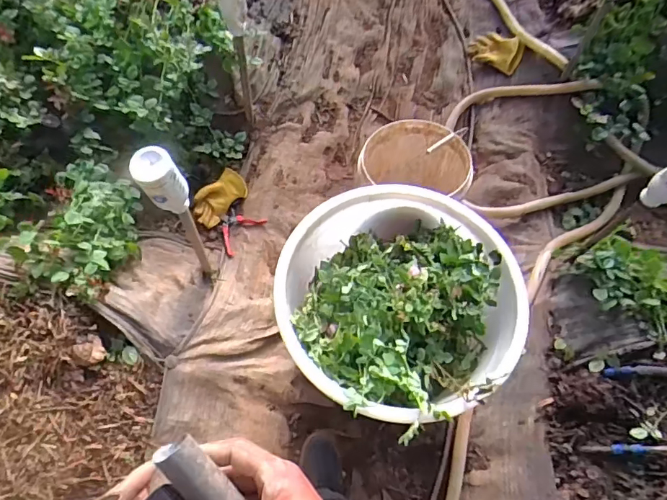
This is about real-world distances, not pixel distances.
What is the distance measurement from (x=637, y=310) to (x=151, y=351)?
45.42 inches

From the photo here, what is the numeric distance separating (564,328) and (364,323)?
1.803 feet

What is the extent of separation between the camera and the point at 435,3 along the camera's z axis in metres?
1.881

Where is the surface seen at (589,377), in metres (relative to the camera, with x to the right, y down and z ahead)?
(0.599, 0.301, 1.185)

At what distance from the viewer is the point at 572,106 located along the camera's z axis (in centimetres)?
151.4

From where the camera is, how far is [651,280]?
1.197 m

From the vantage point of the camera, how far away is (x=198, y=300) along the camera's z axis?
1260 millimetres

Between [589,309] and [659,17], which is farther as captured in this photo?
[659,17]

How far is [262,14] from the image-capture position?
161.2cm

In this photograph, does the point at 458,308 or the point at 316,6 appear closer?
the point at 458,308

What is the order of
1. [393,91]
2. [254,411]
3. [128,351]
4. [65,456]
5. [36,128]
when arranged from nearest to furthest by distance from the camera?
[65,456] < [128,351] < [254,411] < [36,128] < [393,91]

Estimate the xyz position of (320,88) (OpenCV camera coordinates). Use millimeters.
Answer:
(-47, -548, 1651)

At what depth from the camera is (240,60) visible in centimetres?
132.9

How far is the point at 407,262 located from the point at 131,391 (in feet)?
2.304

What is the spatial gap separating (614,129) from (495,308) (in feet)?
2.424

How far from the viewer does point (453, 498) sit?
118.2cm

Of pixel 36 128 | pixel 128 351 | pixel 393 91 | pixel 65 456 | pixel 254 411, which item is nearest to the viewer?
pixel 65 456

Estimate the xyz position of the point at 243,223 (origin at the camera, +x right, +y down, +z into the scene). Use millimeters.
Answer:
(-275, -80, 1454)

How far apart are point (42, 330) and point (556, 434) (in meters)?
1.196

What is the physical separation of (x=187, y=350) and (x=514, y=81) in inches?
53.02

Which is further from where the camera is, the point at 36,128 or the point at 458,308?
the point at 36,128

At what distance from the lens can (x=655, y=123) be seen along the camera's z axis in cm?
150.5

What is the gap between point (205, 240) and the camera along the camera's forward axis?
1419 mm
